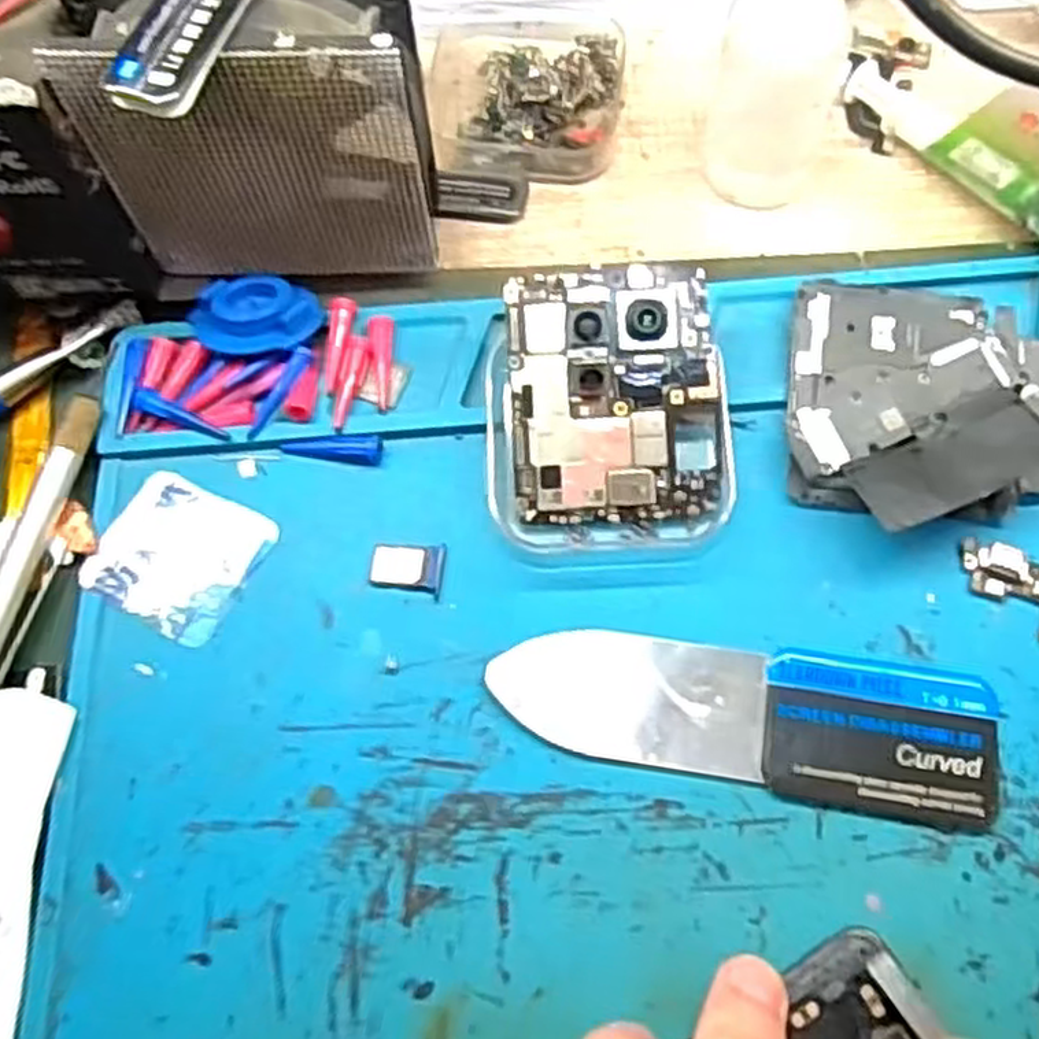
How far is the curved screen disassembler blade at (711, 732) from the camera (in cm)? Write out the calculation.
Edge pixels: (486, 666), (999, 762)
Actual size ≈ 12.6 cm
Size in the image = √((999 - 486)² + (762 - 666)²) = 522 px
Focal length ≈ 970 px
Distance = focal length · actual size / size in the image = 970 · 12.6 / 522 = 23.4 cm
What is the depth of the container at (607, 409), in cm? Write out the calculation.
Edge pixels: (607, 267), (607, 552)
Actual size ≈ 7.5 cm
Size in the image = 552 - 267 = 285 px
Distance = focal length · actual size / size in the image = 970 · 7.5 / 285 = 25.5 cm
